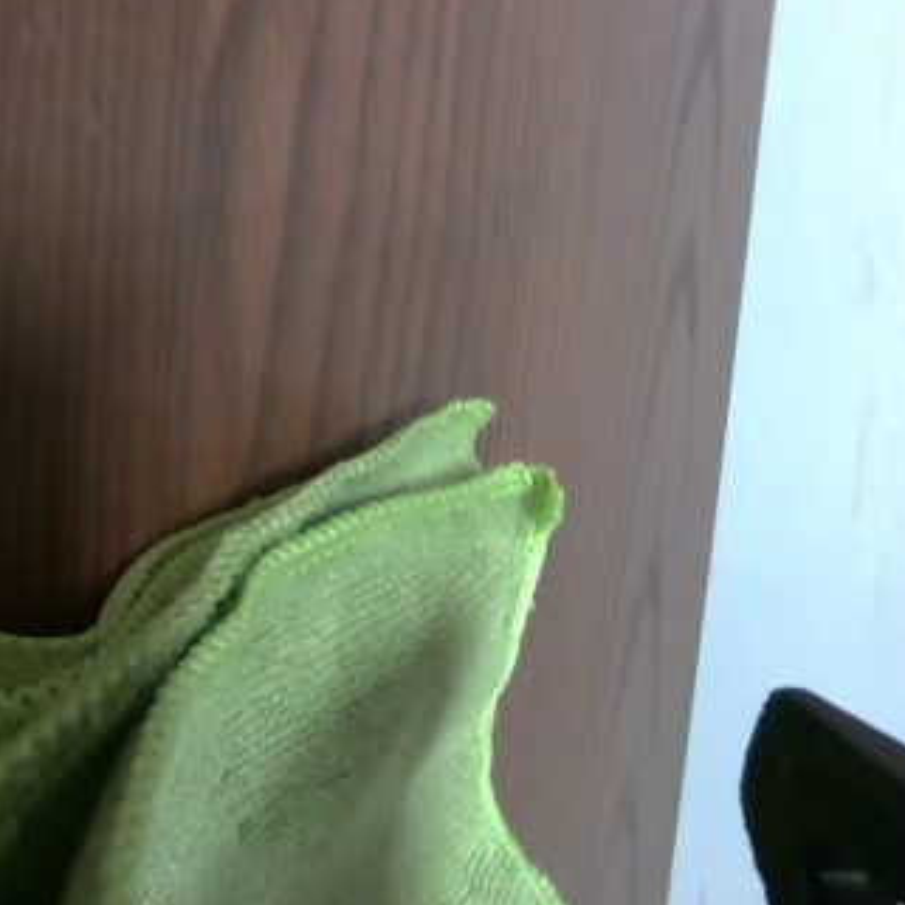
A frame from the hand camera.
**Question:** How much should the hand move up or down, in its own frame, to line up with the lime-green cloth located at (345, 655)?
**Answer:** 2.4 centimetres down

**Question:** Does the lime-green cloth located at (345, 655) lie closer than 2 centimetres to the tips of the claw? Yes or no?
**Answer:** no

